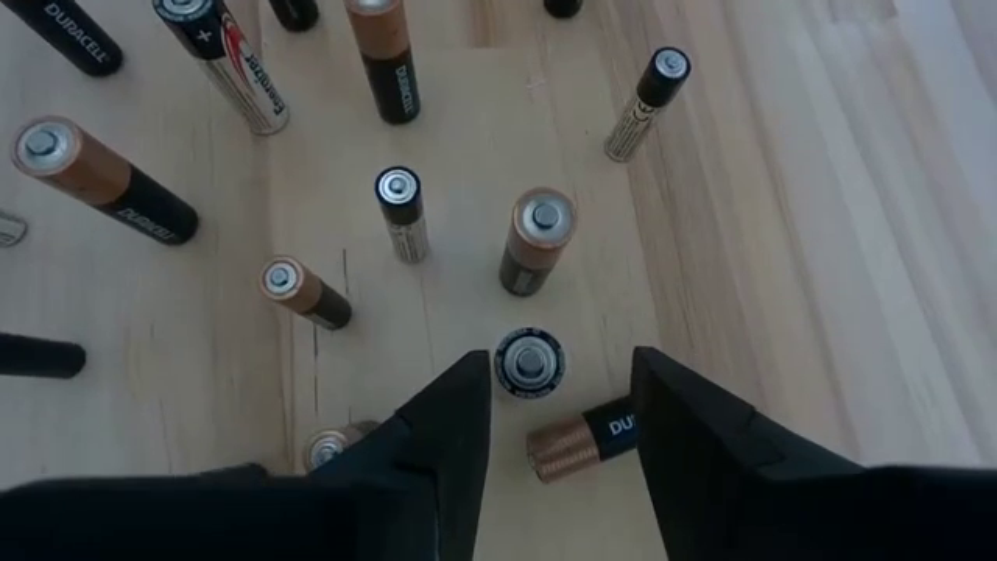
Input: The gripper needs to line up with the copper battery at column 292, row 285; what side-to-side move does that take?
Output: Left: 5.5 cm.
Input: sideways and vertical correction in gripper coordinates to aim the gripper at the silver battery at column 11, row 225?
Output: Left: 15.1 cm; up: 2.1 cm.
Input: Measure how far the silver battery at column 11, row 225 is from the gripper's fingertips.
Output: Around 15.9 cm.
